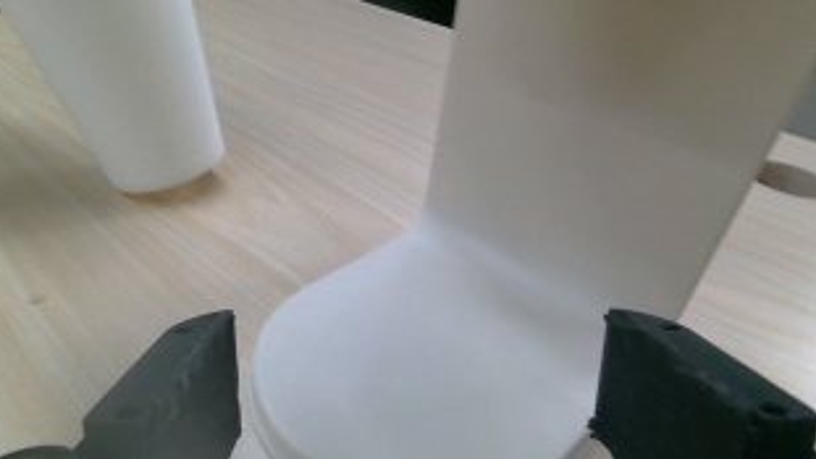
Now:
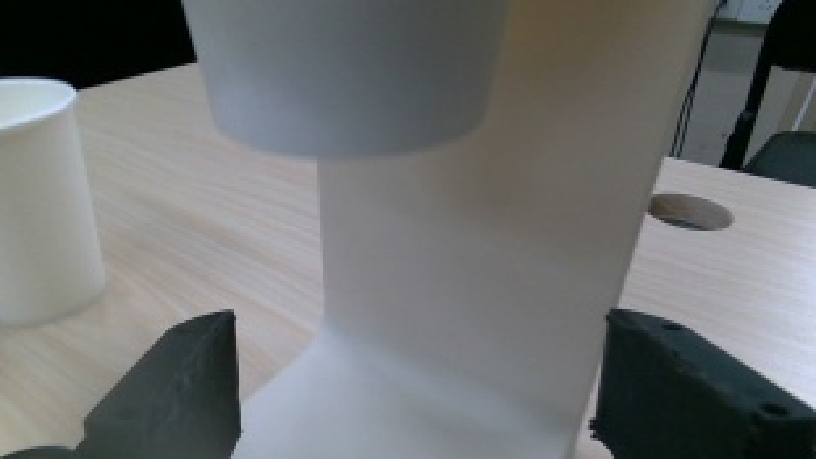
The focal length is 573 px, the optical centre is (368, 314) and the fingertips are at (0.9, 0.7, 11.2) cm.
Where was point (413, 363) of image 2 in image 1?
[508, 254]
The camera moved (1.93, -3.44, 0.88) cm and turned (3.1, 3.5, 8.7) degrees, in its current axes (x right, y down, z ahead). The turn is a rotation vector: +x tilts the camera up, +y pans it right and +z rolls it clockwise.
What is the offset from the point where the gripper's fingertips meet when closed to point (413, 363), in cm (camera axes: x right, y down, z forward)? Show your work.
Match in image 1: (508, 254)
Lens distortion: small
Without the rotation = (508, 254) rotated by (-3.1, -3.5, -8.7) degrees = (463, 268)
Parallax in y = 268 - 363 = -95 px
Pixels from centre = 268 - 314 = -46 px
Depth = (focal length · move down - pixels from centre · move ahead) / parallax = (573 · (-3.44) - (-46) · 0.88) / (-95) = (-1971.12 - (-40.48)) / (-95) = -1930.64 / (-95) = 20.3 cm
Right of the camera = (x - centre x) · depth / focal length = (413 - 368) · 20.3 / 573 = 1.6 cm
Down from the camera = (y - centre y) · depth / focal length = (363 - 314) · 20.3 / 573 = 1.7 cm
Offset = (right, down, depth) - fingertips = (1.6, 1.7, 20.3) - (0.9, 0.7, 11.2) = (0.7, 1.0, 9.1) cm
Between the fingers? no
